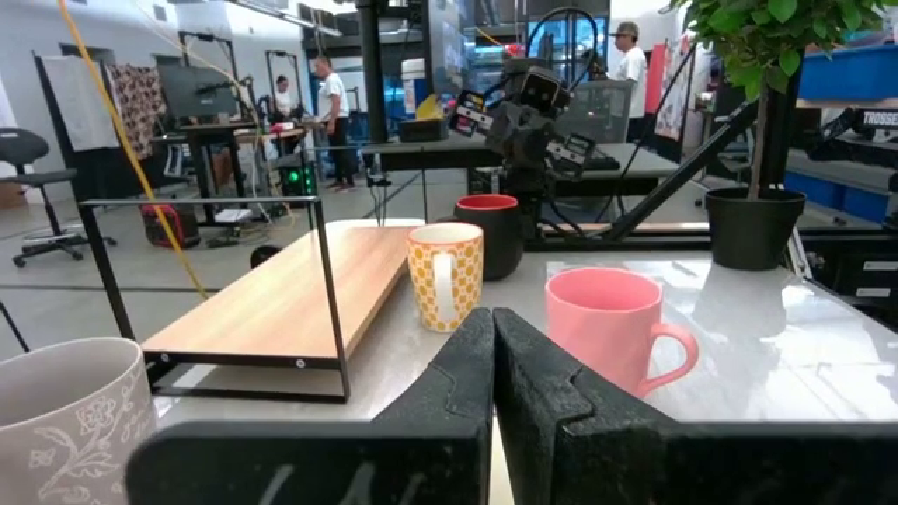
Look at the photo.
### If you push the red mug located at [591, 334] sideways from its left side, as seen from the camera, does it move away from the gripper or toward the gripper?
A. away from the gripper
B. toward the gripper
A. away from the gripper

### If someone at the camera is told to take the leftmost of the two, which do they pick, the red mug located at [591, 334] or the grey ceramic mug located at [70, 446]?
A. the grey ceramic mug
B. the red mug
A. the grey ceramic mug

